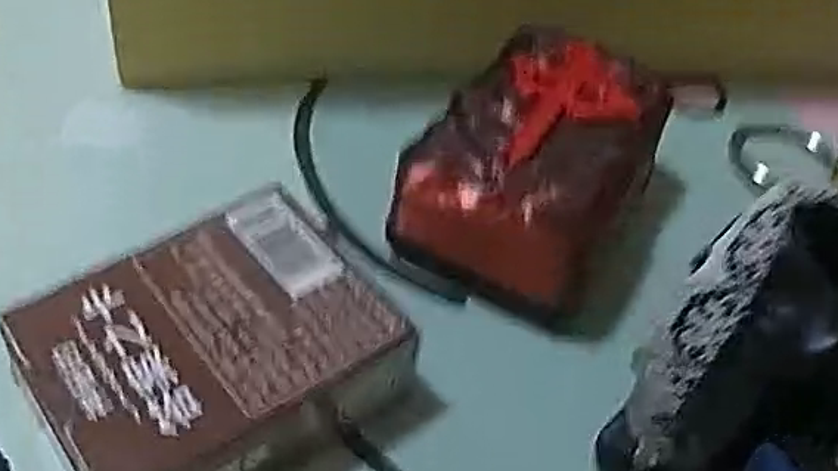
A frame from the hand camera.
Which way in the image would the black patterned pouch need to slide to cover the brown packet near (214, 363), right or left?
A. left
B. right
A.
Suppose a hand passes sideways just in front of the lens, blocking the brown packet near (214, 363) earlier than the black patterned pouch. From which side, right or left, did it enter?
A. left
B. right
A.
